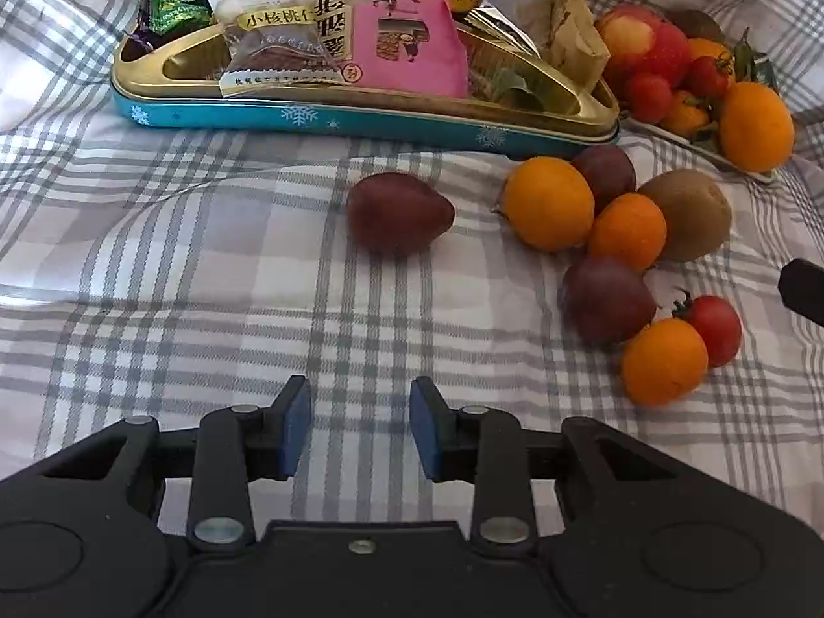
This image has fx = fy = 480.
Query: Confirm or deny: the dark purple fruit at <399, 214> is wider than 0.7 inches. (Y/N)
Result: Y
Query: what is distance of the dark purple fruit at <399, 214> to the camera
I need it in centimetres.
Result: 19.1 centimetres
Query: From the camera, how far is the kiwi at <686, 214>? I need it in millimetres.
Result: 198 millimetres
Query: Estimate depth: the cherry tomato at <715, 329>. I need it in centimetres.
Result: 17.9 centimetres
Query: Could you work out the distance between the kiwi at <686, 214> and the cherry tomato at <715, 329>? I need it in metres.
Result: 0.058 metres
